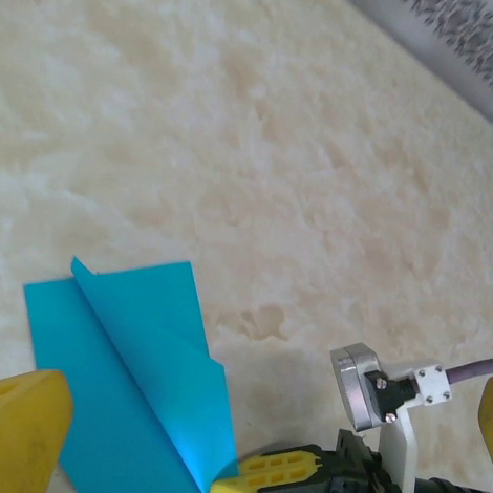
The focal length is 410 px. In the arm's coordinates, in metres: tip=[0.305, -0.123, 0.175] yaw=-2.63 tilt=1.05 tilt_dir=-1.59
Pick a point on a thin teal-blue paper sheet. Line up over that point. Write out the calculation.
Thin teal-blue paper sheet: pixel (124, 333)
Spot straight below the gripper: (62, 402)
Gap right in the picture ≈ 0.021 m
Gap up in the picture ≈ 0.036 m
Picture right, in the arm's axes = (cos(yaw), sin(yaw)) = (cos(-2.63), sin(-2.63)) = (-0.872, -0.490)
Picture up, in the arm's axes = (-sin(yaw), cos(yaw)) = (0.490, -0.872)
Move = gap right × picture right + gap up × picture up = 0.021 × (-0.872, -0.490) + 0.036 × (0.490, -0.872) = (-0.001, -0.042) m
New position = tip + move = (0.305, -0.123) + (-0.001, -0.042) = (0.304, -0.165) m
Distance to move = √((-0.001)² + (-0.042)²) = 0.042 m
Lined up before moving (within 0.02 m)? 0.042 ≥ 0.02, so no
